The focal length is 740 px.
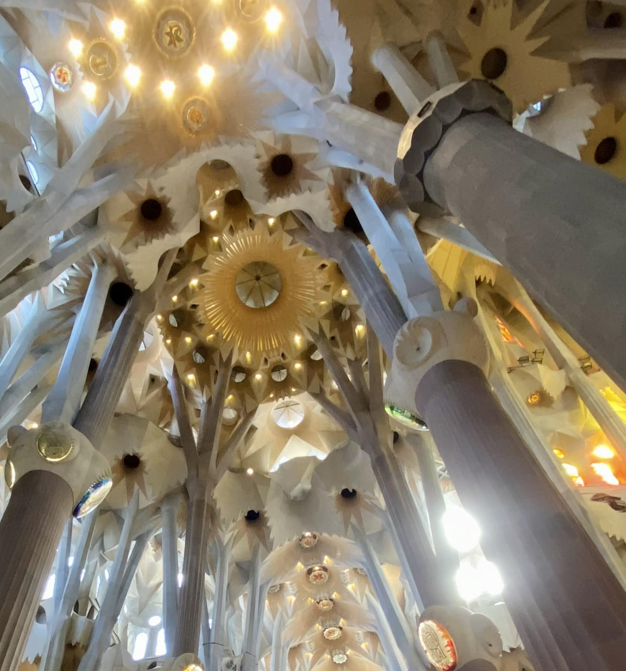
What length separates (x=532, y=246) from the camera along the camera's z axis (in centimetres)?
417

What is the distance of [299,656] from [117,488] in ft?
31.8

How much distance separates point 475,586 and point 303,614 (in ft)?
20.2

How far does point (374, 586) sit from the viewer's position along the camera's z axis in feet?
49.1

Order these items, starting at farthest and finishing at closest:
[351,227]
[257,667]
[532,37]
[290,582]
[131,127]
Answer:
[290,582] > [257,667] > [351,227] > [131,127] > [532,37]

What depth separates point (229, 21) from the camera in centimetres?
1079

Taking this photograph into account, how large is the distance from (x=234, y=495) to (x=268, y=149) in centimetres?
824

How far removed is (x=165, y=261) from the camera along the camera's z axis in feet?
40.3

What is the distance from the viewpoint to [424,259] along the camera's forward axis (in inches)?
349

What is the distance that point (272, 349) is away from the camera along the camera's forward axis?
1600 centimetres

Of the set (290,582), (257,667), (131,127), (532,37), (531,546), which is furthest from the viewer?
(290,582)

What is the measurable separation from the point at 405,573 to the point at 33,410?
22.8 ft

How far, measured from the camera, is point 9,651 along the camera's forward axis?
18.6 feet

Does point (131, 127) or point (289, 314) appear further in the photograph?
point (289, 314)

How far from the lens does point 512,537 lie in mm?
5367

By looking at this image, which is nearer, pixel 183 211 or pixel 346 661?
pixel 183 211

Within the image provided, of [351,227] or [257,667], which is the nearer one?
[351,227]

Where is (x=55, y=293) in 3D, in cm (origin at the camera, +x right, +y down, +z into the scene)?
(-451, -73, 1253)

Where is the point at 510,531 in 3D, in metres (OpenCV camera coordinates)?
(1.40, 1.43, 5.41)

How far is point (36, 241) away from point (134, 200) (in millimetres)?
3378

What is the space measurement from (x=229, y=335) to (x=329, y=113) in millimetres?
8216

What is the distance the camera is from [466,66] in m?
7.94

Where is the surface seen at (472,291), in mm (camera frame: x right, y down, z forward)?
(2784, -718, 13782)
